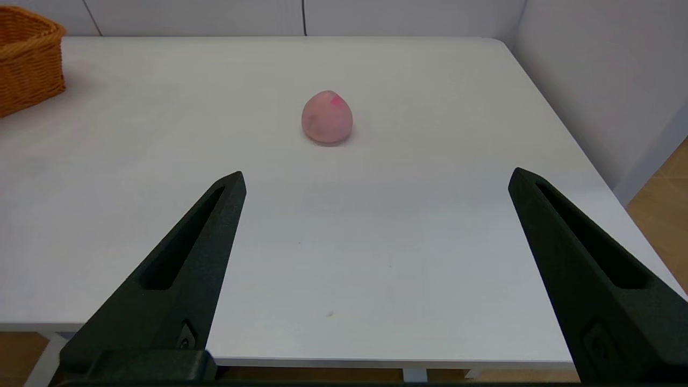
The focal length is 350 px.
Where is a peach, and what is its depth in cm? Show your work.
Pixel: (327, 117)
Endpoints: (327, 90), (327, 146)
Span in pixels = 146 - 90 = 56 px
Actual span: about 6.6 cm
Depth = focal length * actual span / span in pixels = 350 * 6.6 / 56 = 41.2 cm
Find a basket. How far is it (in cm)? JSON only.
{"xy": [27, 59], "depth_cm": 44.9}
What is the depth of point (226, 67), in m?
0.56
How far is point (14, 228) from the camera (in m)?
0.32
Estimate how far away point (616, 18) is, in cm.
38.8
